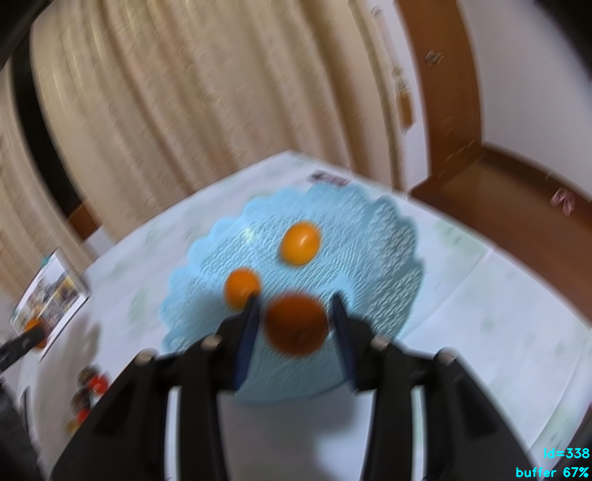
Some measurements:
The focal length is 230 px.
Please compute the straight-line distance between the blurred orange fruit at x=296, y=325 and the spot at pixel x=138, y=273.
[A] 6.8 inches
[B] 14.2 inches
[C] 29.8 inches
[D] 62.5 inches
B

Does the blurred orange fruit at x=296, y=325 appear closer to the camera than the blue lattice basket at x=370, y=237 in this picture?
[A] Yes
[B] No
A

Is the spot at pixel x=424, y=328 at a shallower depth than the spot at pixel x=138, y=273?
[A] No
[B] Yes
B

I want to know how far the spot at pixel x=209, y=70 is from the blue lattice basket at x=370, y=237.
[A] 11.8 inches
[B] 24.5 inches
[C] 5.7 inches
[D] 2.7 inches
B

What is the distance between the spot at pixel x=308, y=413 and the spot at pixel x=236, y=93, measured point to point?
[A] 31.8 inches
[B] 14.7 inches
A

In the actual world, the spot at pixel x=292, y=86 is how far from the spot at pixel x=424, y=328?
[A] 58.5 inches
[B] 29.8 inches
B

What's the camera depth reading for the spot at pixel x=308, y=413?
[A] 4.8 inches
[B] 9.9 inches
A

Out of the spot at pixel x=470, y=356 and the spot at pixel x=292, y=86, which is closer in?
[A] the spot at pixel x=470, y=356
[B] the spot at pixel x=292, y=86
A

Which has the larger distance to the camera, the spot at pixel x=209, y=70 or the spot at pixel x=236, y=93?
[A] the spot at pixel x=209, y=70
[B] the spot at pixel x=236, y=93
B

